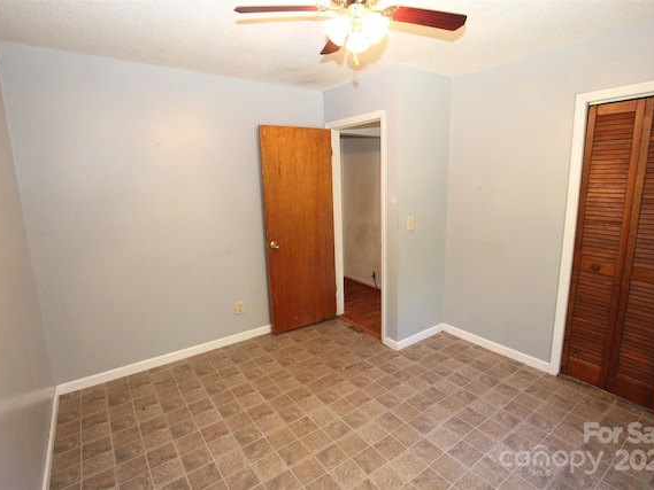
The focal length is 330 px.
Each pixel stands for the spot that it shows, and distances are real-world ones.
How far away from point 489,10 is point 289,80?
1.70 meters

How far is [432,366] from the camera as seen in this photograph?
103 inches

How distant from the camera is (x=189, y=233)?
2750mm

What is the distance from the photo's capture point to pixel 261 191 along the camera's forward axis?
10.1 ft

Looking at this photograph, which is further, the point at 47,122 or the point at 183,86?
the point at 183,86

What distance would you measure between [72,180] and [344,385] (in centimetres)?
236

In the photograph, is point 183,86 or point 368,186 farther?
point 368,186

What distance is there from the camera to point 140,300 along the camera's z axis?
2623 millimetres

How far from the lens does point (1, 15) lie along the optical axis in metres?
1.71

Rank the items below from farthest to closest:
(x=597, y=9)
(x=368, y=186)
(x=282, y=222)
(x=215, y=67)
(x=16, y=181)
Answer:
(x=368, y=186) > (x=282, y=222) > (x=215, y=67) > (x=16, y=181) > (x=597, y=9)

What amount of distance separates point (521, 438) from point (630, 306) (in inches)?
43.3

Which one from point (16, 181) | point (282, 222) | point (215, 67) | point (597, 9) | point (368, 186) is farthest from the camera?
point (368, 186)

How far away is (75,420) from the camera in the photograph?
215 centimetres

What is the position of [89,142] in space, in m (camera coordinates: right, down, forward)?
(-1.63, -0.70, 2.32)

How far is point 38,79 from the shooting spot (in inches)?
84.3

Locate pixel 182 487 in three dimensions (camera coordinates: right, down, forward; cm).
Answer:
(-72, 120, 167)

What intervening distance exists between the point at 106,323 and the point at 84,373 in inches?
15.4

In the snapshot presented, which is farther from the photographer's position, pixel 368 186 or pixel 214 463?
pixel 368 186

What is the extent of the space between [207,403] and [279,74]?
100 inches

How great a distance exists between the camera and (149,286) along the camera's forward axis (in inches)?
104

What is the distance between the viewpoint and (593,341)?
2.24m

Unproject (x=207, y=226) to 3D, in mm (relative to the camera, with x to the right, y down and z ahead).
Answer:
(-1008, -156, 2831)

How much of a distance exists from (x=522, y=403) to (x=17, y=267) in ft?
10.3
